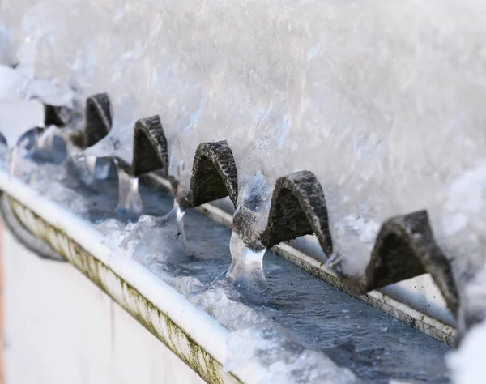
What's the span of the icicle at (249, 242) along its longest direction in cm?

~16 centimeters.

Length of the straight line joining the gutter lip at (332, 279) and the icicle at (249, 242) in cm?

~14 centimeters.

